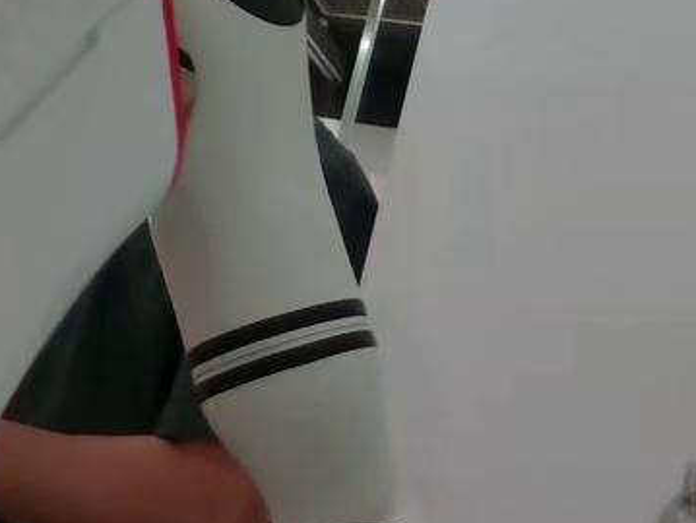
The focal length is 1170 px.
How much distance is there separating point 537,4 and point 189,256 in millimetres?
481

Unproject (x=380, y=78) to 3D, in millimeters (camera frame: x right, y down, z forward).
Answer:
(101, -569, 3636)

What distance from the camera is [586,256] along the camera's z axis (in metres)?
0.774

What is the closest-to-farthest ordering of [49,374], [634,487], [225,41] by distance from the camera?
[225,41] → [634,487] → [49,374]

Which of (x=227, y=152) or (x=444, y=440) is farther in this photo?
(x=444, y=440)

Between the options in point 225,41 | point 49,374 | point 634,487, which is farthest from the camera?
point 49,374

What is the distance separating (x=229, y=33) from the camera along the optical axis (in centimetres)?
41.7

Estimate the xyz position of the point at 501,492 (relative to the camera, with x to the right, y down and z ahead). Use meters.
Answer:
(0.098, 0.149, 0.750)

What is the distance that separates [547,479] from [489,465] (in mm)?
39

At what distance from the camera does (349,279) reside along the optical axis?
44.4 cm

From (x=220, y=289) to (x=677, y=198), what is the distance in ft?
1.435

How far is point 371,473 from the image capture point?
1.394ft

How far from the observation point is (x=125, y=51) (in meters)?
0.333

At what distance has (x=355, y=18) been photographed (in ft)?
12.198

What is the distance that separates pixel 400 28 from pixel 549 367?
3008 millimetres

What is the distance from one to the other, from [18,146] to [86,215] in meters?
0.047

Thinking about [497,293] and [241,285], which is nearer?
[241,285]

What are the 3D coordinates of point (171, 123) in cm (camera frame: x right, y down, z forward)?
(-5.5, -4.4, 37.7)

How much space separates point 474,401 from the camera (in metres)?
0.770

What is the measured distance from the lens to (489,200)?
2.630 feet

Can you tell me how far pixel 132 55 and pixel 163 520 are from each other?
0.540 m

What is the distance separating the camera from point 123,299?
0.893 meters

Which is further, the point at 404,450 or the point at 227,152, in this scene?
the point at 404,450
